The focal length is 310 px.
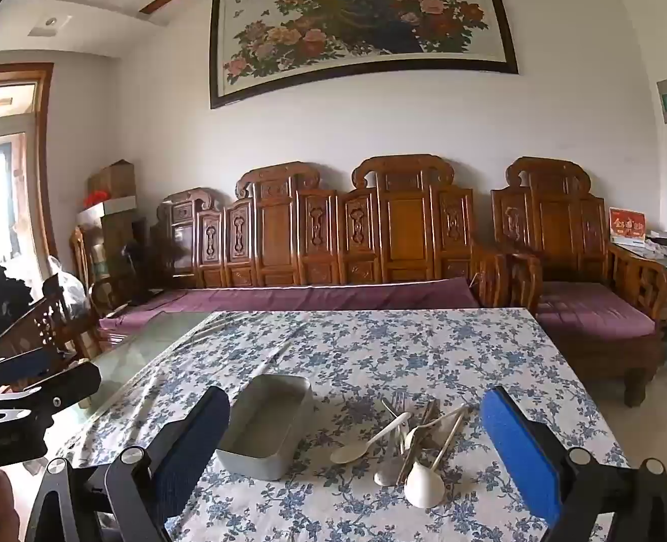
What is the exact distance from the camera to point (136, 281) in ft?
5.82

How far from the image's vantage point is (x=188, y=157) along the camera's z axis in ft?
6.06

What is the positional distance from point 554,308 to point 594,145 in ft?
3.60

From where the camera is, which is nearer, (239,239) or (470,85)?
(470,85)

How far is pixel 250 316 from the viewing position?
1.01 m

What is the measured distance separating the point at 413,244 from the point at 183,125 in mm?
1706

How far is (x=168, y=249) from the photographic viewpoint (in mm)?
1964

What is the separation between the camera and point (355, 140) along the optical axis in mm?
1577

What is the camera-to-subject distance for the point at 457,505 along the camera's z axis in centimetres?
29.3

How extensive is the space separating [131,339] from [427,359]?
99.1 cm

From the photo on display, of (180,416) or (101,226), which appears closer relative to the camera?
(180,416)

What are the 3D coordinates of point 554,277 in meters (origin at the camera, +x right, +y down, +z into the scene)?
(1.135, 0.006, 1.316)

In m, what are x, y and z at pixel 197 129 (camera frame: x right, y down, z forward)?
(-0.911, -0.955, 1.784)

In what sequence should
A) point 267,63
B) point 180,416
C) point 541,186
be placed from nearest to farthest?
point 180,416
point 541,186
point 267,63

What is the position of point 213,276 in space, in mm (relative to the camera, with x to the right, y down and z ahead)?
(-755, 20, 1852)

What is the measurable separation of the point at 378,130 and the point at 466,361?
52.04 inches

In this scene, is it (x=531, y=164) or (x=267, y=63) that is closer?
(x=531, y=164)

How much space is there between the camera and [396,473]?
0.37 metres

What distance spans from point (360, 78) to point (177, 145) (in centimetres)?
128.5

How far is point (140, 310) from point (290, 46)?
176.6 centimetres

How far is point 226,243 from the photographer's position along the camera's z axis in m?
1.82

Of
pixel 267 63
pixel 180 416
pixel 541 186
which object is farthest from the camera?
pixel 267 63

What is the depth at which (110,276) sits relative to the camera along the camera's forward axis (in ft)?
5.56
